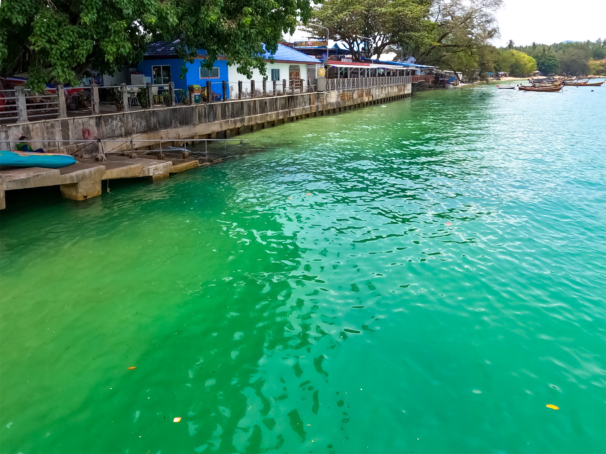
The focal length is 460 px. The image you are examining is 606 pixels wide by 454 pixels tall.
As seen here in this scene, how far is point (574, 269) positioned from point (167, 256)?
8649 millimetres

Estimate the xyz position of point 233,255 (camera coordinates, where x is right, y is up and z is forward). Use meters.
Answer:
(-1.56, -0.64, 10.28)

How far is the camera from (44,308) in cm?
805

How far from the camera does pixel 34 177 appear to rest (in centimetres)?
1205

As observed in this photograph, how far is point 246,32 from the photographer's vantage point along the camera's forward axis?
61.3ft

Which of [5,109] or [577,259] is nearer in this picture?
[577,259]

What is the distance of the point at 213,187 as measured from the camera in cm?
1566

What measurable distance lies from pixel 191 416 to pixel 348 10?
6233cm

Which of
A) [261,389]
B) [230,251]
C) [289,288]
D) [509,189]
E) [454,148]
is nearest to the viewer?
[261,389]

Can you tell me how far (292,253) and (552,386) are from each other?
5691mm

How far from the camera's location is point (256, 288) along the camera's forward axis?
882cm

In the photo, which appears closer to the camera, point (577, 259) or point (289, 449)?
point (289, 449)

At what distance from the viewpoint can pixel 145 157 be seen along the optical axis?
57.5 feet

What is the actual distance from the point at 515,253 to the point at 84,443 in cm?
899

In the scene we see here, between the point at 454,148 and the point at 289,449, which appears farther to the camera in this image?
the point at 454,148

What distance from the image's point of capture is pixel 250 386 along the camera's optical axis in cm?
621

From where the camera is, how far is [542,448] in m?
5.26

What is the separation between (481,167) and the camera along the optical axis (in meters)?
18.9

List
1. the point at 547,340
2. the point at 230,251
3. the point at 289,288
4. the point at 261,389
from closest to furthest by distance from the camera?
1. the point at 261,389
2. the point at 547,340
3. the point at 289,288
4. the point at 230,251

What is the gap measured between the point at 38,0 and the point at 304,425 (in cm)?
1573

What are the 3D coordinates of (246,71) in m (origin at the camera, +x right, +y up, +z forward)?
(-2.43, 6.65, 19.66)

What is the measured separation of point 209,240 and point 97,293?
3.13 m

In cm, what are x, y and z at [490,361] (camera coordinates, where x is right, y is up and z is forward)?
(272, -195, 670)
